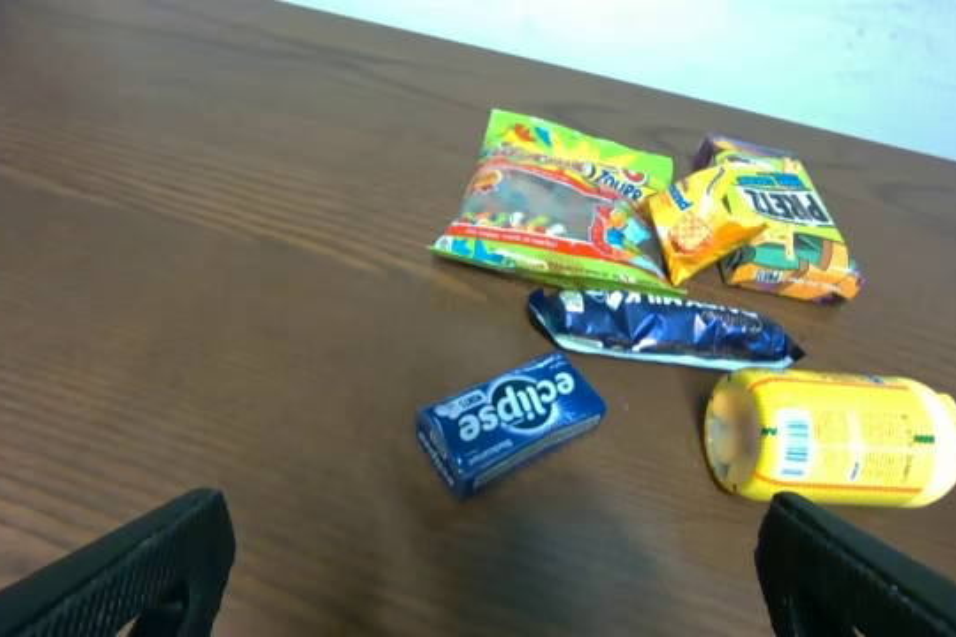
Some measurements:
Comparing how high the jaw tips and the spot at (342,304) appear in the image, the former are lower.
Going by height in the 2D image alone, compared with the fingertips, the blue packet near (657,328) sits higher.
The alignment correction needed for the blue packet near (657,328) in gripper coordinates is 3.4 inches right and 2.5 inches down.
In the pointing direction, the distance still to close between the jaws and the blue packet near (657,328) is 7.8 inches.
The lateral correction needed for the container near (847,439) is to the right.
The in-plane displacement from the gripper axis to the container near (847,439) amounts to 5.6 inches right and 2.8 inches down.
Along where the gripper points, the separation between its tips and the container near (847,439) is 4.5 inches.
